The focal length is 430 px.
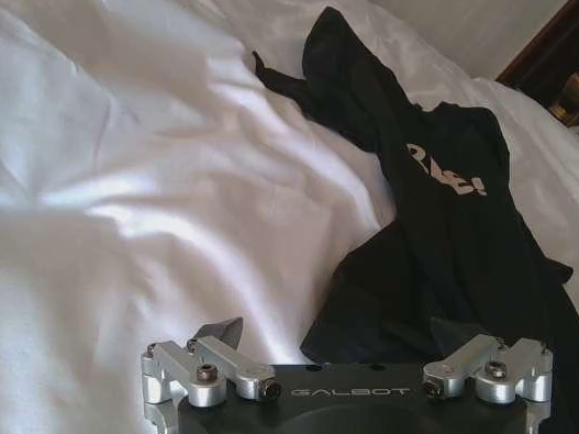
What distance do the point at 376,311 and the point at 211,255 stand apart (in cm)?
11.6

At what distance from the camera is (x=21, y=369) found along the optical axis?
180mm

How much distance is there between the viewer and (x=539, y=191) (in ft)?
2.740

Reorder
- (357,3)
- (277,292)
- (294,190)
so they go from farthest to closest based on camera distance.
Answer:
(357,3), (294,190), (277,292)

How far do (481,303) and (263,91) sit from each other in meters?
0.283

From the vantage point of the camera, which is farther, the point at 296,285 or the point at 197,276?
the point at 296,285

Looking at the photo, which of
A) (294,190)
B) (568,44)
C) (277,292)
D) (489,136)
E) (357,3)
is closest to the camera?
(277,292)

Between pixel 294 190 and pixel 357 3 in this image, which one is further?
pixel 357 3

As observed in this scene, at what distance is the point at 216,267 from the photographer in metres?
0.257

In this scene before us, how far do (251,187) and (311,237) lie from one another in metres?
0.056

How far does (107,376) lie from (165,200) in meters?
0.115

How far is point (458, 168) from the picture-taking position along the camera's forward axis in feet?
2.079

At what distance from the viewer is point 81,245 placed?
238 mm

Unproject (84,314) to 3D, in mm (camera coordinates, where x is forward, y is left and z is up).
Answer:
(207, 96, -46)

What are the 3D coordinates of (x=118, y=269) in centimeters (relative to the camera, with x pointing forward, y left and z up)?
(23.4, 9.1, -2.8)

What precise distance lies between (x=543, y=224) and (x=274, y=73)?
535 millimetres

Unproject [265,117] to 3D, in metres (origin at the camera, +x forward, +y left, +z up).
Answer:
(0.376, 0.020, 0.086)

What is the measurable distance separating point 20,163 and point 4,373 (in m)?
0.118

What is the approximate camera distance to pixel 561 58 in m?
3.205

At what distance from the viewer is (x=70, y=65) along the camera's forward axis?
0.270 meters

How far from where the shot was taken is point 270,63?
52.7 centimetres

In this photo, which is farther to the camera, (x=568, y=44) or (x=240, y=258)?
(x=568, y=44)

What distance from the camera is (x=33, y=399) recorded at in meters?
0.174
